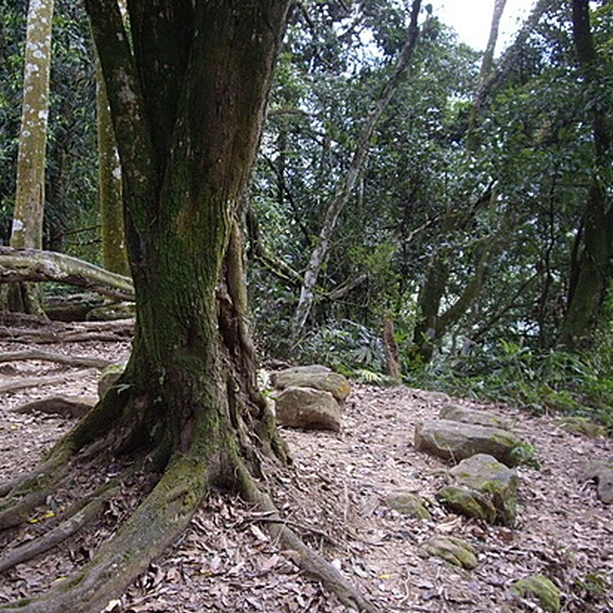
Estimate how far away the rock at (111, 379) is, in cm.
526.0
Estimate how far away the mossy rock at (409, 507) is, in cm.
427.7
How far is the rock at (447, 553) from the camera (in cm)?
383.6
